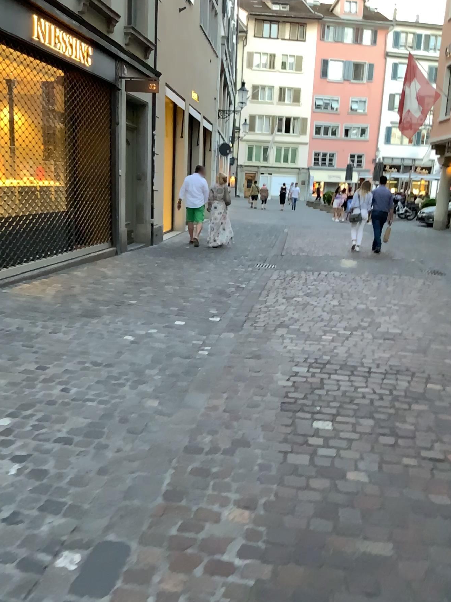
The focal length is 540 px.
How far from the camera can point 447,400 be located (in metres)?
3.37

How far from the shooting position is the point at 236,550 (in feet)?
6.36

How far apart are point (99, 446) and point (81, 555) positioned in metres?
0.80

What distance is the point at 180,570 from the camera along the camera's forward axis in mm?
1828

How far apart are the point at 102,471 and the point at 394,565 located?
4.21 ft

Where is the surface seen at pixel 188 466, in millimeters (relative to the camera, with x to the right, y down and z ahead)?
(-173, 770, 2528)

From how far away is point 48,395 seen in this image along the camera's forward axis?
3.23 meters

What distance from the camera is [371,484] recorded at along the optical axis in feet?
7.88

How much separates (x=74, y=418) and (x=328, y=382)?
167 centimetres

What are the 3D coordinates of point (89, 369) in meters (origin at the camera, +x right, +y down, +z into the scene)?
(-0.92, 0.47, 3.68)

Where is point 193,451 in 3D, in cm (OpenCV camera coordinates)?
(-16, 74, 268)

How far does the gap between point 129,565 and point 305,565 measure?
60 centimetres

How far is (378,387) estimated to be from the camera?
357 centimetres

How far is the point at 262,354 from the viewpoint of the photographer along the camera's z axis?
4.24 metres

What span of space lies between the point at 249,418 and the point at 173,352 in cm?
129

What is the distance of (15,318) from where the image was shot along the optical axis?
15.1 ft

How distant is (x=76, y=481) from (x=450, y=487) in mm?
1643

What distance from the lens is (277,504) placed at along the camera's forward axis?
2.22 meters
